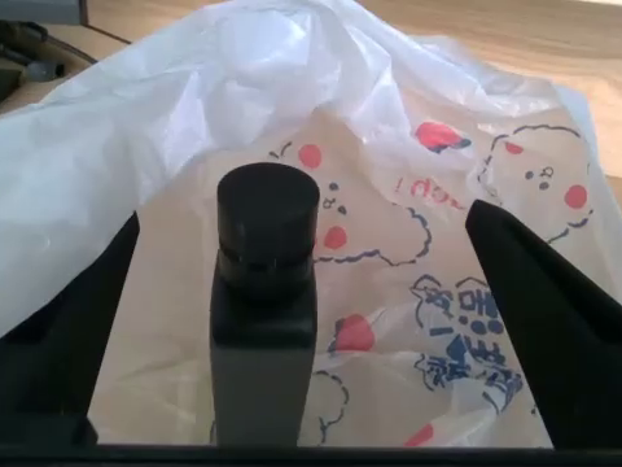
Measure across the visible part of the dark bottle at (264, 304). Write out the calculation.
Actual size ≈ 3.2 cm
Opposite edges: (210, 303), (316, 305)
Apparent size = √((316 - 210)² + (305 - 303)²) = 106 px
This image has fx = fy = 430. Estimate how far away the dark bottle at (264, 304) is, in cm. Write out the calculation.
Depth = focal length × actual size / apparent size = 430 × 3.2 / 106 = 13.0 cm
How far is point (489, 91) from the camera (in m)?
0.211
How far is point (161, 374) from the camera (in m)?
0.206
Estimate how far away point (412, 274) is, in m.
0.256
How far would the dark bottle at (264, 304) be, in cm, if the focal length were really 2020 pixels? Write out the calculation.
Depth = focal length × actual size / apparent size = 2020 × 3.2 / 106 = 61.0 cm
